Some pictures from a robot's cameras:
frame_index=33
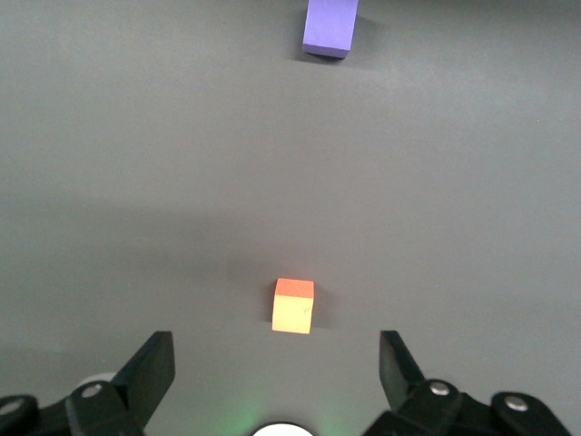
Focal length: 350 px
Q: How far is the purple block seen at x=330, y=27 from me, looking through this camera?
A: 0.443 m
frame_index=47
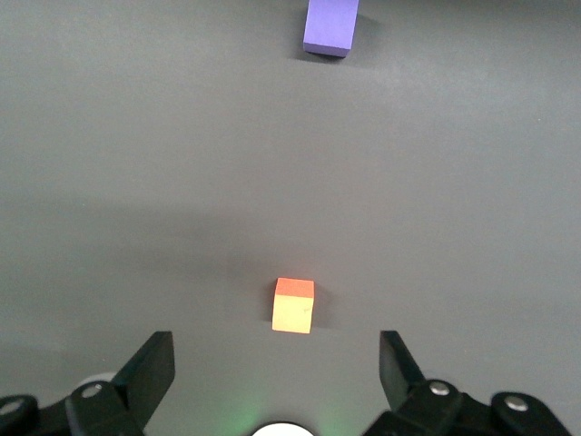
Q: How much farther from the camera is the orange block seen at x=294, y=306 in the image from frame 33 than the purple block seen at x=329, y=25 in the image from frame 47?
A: 0.099 m
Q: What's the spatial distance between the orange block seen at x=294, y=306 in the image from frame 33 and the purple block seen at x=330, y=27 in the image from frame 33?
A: 0.392 m
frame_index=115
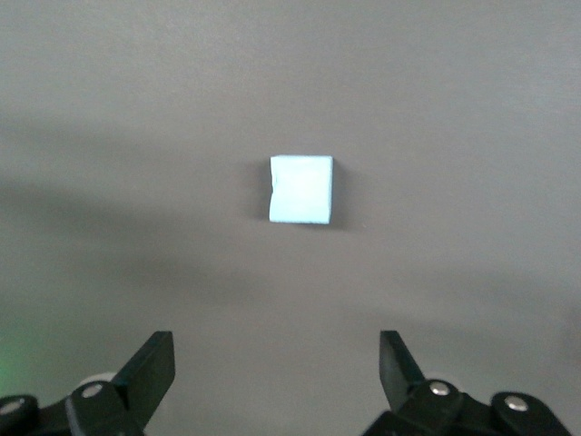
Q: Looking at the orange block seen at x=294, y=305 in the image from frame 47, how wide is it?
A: 0.060 m
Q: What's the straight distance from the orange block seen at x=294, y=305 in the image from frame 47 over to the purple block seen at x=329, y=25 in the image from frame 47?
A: 0.392 m
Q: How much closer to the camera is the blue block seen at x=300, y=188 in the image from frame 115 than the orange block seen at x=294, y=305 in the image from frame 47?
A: 0.174 m
